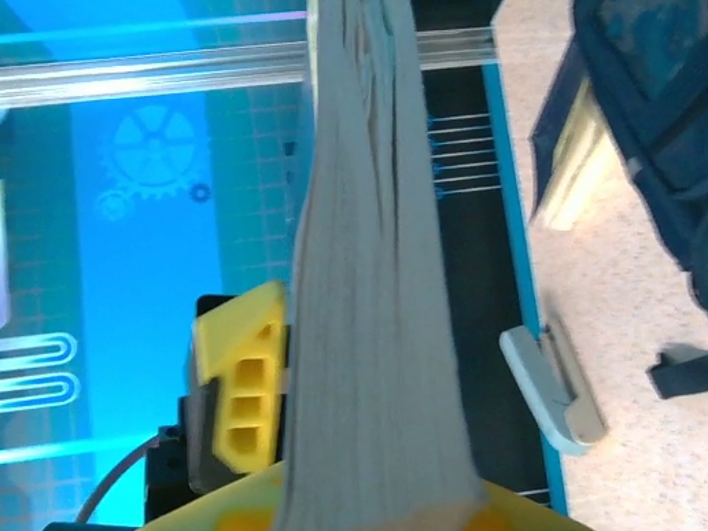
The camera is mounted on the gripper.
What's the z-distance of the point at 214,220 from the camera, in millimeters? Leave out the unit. 755
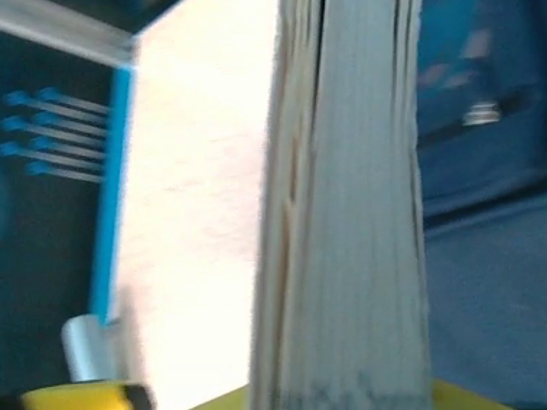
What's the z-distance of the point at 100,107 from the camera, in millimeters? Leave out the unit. 895
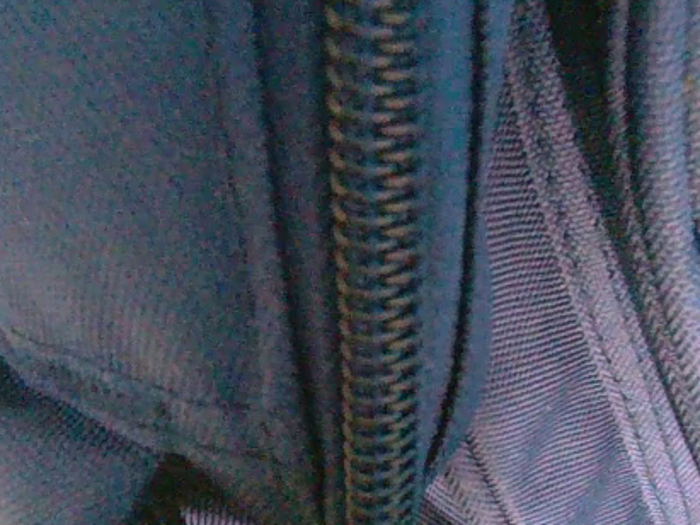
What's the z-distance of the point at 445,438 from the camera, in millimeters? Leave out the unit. 67
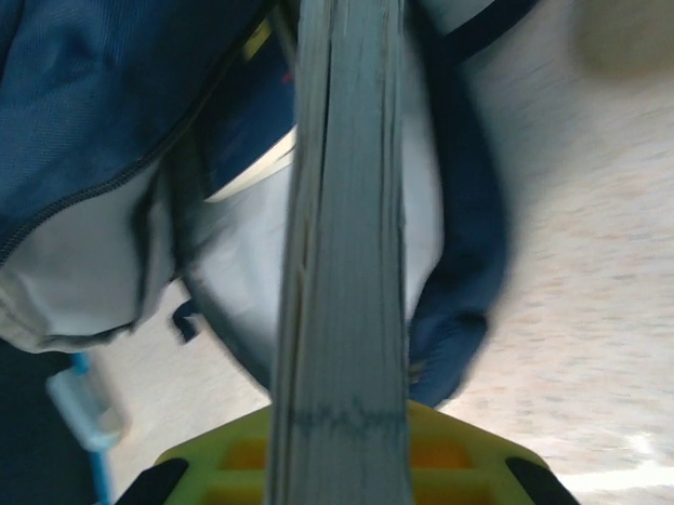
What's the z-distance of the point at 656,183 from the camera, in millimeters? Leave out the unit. 214
